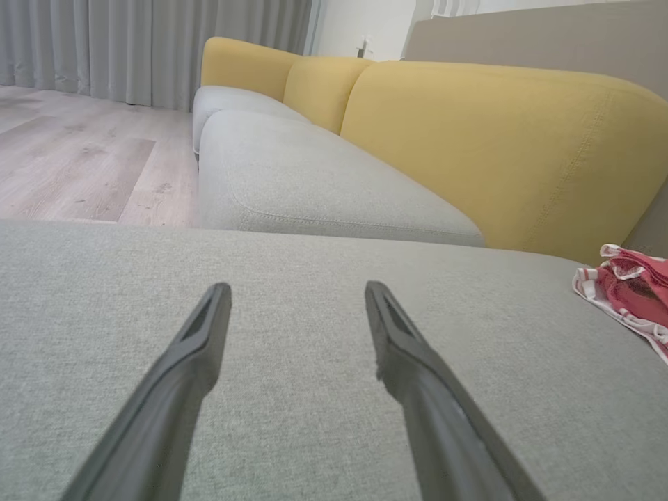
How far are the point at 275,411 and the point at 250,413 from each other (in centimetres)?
1.3

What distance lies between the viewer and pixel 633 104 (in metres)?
0.66

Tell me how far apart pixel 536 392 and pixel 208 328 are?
244 mm

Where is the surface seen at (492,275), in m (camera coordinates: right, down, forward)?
(0.184, 0.029, 0.415)

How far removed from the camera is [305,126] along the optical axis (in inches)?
51.04

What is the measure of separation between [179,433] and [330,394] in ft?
0.46

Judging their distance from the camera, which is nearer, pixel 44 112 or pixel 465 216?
pixel 465 216

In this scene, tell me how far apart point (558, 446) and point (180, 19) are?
3645 millimetres

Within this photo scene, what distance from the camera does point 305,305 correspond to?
0.26 meters

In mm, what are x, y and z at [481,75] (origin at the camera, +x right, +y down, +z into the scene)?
(374, -448, 922)

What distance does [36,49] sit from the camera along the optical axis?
2517 millimetres

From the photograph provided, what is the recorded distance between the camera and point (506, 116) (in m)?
0.80

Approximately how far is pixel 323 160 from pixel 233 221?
0.34 metres

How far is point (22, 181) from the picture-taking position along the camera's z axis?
1.11 meters

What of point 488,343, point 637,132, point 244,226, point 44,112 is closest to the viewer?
point 488,343

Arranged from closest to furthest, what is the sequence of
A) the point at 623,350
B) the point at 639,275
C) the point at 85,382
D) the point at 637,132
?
1. the point at 85,382
2. the point at 623,350
3. the point at 639,275
4. the point at 637,132

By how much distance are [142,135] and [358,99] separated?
1426 millimetres

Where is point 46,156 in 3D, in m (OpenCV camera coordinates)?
(-1.271, -0.421, 1.364)

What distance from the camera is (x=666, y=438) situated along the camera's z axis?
0.24 metres

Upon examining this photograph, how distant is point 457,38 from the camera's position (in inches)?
56.18

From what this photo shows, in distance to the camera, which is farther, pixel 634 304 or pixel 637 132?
pixel 637 132

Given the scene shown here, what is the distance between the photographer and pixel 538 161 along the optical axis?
721 millimetres

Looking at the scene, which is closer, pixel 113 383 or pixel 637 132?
pixel 113 383
